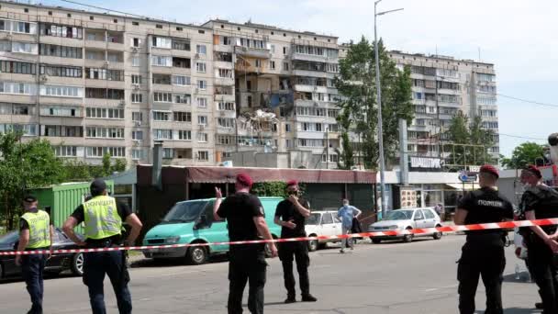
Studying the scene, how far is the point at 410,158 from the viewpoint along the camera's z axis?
46656 mm

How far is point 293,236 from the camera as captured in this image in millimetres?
10203

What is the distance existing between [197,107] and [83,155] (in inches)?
593

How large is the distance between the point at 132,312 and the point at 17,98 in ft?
205

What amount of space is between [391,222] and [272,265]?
39.3ft

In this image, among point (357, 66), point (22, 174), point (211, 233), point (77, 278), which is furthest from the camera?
point (357, 66)

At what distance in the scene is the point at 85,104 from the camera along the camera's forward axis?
71.0 m

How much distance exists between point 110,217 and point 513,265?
34.9 feet

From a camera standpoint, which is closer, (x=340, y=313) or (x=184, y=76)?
(x=340, y=313)

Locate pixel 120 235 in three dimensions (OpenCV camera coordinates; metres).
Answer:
(-1.81, 0.90, 7.66)

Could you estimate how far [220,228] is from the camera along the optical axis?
20531 millimetres

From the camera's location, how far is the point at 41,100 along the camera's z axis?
68.2 meters

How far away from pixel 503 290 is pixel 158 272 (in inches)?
375

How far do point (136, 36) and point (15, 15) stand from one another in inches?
527

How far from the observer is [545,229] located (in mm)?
7664

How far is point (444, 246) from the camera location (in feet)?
77.5

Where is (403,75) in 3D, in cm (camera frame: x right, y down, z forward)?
(1225, -800, 6588)

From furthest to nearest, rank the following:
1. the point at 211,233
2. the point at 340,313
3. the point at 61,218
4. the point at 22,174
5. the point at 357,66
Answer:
the point at 357,66 → the point at 22,174 → the point at 61,218 → the point at 211,233 → the point at 340,313

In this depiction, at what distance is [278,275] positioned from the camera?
14.8m

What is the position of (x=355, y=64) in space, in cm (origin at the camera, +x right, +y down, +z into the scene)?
(770, -927, 6725)

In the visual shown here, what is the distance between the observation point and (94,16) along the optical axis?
73750 mm

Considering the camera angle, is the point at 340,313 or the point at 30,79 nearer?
the point at 340,313

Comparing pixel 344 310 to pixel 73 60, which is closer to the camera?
pixel 344 310
